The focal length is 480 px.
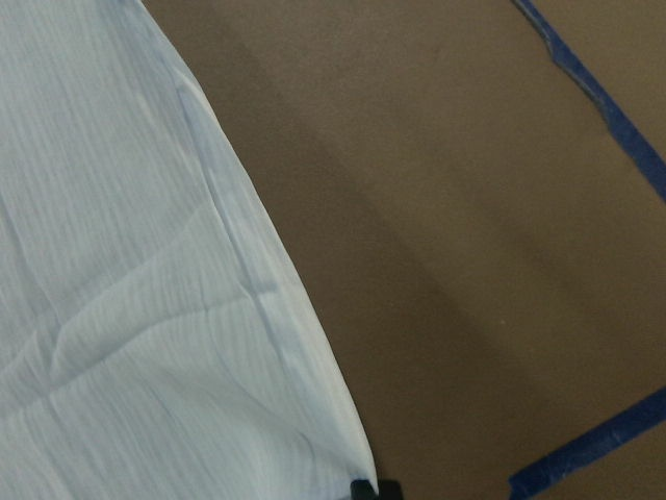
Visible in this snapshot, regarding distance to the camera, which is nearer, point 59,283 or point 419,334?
point 419,334

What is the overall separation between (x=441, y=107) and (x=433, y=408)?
13.4 centimetres

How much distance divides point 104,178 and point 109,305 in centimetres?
6.3

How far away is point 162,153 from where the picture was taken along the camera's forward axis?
234 mm

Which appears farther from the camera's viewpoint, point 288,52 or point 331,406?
point 288,52

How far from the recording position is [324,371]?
19.1cm

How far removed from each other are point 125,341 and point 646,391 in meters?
0.220

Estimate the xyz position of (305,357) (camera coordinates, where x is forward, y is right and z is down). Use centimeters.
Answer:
(19.5, -1.2, 4.4)

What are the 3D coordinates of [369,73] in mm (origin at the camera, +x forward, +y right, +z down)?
(232, 17, -84)

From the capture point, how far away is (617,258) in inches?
7.82

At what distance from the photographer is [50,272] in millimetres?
234

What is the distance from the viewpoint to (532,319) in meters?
0.200

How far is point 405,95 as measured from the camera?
22.7cm

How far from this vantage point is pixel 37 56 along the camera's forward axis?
0.262m

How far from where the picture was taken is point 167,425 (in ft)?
0.692

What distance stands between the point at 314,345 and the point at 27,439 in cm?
14.2

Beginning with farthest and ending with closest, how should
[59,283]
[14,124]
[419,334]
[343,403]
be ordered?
[14,124] → [59,283] → [419,334] → [343,403]

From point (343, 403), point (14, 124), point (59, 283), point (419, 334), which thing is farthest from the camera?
point (14, 124)

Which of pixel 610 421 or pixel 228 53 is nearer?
pixel 610 421

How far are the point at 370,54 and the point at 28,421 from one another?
0.235 metres

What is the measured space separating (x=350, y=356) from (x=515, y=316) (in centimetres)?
7.2

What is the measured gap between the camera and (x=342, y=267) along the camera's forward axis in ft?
0.711

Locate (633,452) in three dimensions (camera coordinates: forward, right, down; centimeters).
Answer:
(18.5, 11.5, 7.9)
